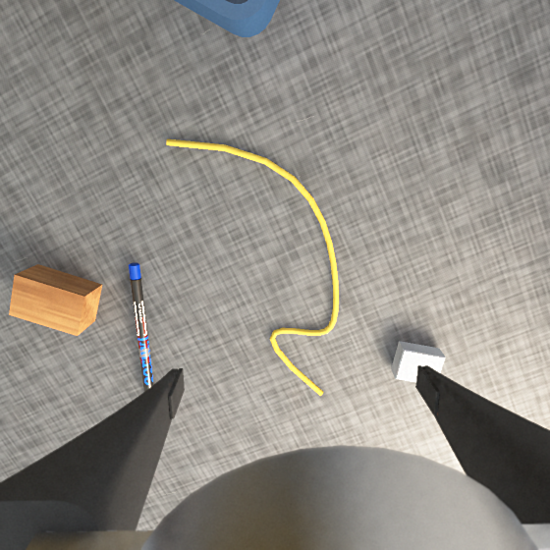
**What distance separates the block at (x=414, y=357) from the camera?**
32.6 centimetres

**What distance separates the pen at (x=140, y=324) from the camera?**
34.0 centimetres

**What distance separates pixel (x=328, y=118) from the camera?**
29.5 centimetres

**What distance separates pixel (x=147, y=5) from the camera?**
28.1 centimetres

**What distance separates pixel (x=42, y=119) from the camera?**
30.6 centimetres

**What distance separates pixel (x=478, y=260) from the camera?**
31.8 centimetres

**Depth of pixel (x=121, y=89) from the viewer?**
29.7 centimetres

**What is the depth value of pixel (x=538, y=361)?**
33.9 centimetres

